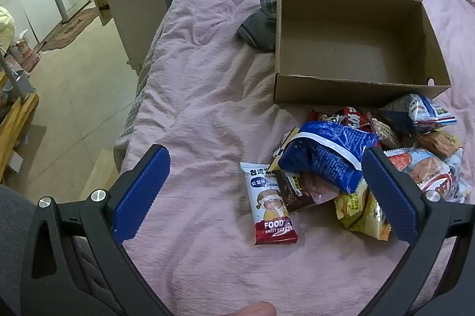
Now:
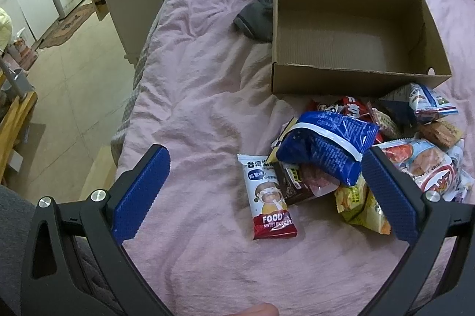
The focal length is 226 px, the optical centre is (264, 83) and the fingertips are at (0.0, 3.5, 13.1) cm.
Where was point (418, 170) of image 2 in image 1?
[416, 178]
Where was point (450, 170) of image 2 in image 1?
[448, 178]
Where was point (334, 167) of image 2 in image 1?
[334, 175]
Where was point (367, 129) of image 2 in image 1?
[367, 139]
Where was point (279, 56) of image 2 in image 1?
[281, 67]
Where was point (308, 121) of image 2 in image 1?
[309, 130]
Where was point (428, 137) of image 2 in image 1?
[427, 146]
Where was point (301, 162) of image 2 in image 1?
[302, 171]
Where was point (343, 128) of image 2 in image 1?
[344, 138]
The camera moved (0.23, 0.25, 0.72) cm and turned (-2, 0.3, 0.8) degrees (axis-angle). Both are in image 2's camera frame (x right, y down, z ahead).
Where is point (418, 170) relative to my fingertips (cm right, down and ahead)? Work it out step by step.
Match in image 1: (416, 178)
Lens distortion: too large to triangulate
Depth by eye ≈ 18.6 cm
Right of the camera ≈ 16.3 cm
Down from the camera ≈ 9.3 cm
Offset = (right, down, depth) − fingertips = (16.3, 9.3, 18.6) − (0.0, 3.5, 13.1) = (16.3, 5.8, 5.5) cm
Between the fingers? no
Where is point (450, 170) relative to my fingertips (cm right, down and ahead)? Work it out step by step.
Match in image 1: (448, 178)
Lens distortion: too large to triangulate
Depth by eye ≈ 17.4 cm
Right of the camera ≈ 20.7 cm
Down from the camera ≈ 9.8 cm
Offset = (right, down, depth) − fingertips = (20.7, 9.8, 17.4) − (0.0, 3.5, 13.1) = (20.7, 6.3, 4.3) cm
Between the fingers? no
